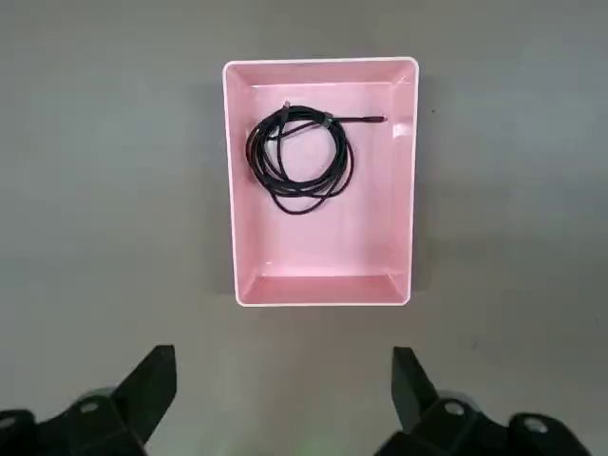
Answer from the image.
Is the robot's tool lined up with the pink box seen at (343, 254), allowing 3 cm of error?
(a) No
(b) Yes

(a)

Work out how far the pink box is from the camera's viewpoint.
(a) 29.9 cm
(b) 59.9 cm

(b)

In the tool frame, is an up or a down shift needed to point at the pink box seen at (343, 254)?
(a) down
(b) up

(a)

